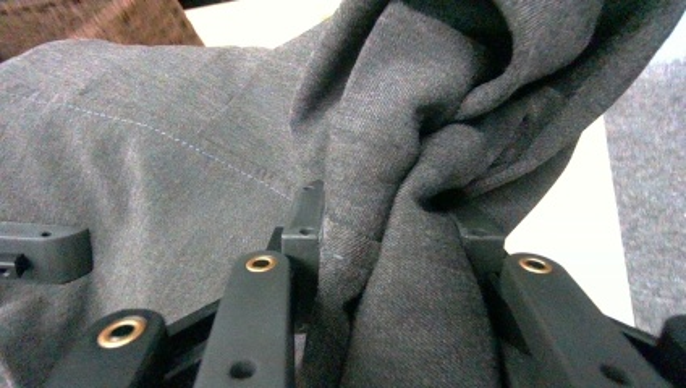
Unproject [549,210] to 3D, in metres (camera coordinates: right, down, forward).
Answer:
(0.118, 0.010, 0.200)

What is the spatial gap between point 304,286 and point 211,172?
0.059 m

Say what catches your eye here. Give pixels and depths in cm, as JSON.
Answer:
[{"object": "cloth", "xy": [421, 201], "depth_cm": 7.4}]

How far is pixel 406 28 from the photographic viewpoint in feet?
0.242

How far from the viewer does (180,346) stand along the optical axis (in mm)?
65

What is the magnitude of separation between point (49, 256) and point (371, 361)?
127 mm

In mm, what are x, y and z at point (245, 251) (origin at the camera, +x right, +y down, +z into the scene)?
(-28, 17, 103)

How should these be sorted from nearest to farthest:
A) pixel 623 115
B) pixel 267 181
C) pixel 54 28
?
pixel 267 181 → pixel 54 28 → pixel 623 115

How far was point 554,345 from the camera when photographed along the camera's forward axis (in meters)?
0.052

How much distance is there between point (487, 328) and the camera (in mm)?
67

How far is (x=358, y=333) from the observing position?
0.226ft

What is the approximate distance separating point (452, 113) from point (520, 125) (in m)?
0.015

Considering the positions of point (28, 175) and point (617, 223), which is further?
point (617, 223)

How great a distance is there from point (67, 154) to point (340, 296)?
4.64 inches

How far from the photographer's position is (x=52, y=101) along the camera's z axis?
13.8cm

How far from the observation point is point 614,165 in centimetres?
81.3

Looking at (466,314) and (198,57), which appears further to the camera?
(198,57)

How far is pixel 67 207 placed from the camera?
12.1cm
